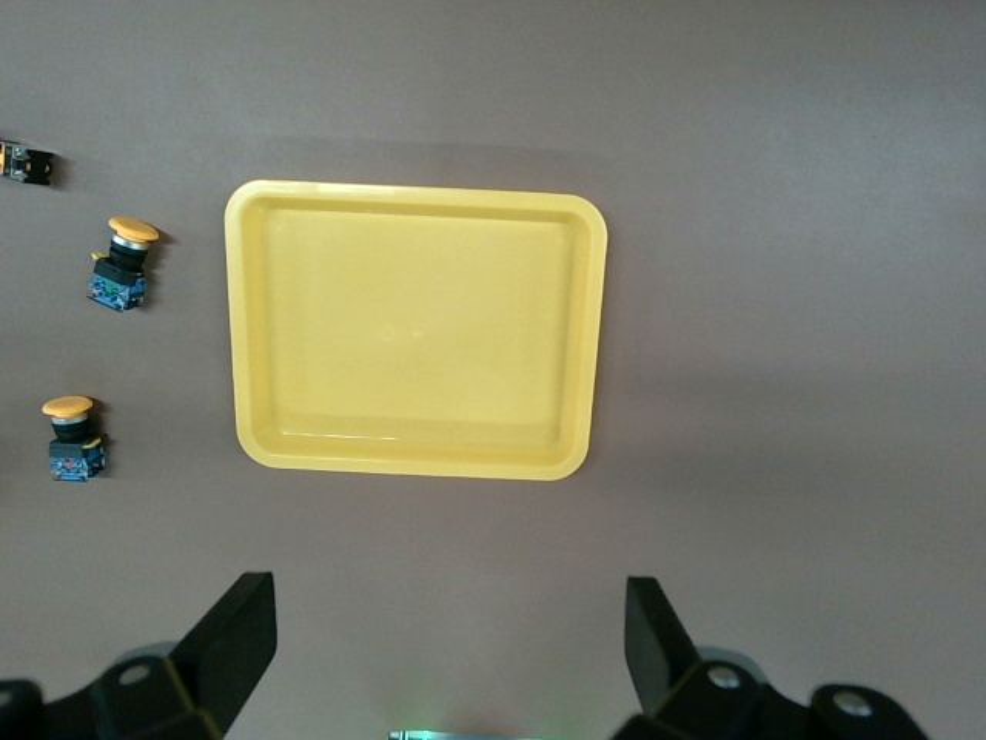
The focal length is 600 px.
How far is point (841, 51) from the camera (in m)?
0.505
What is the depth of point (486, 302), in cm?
55.9
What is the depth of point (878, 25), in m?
0.501
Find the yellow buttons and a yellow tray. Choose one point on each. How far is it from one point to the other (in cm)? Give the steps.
Yellow buttons: pixel (73, 437), depth ≈ 56.7 cm
Yellow tray: pixel (418, 195), depth ≈ 51.8 cm
Offset in the image plane ≈ 40.2 cm
Depth offset = 56.7 − 51.8 = 4.9 cm
Straight-line distance = √(offset in the image plane² + depth offset²) = √(40.2² + 4.9²) = 40.5 cm
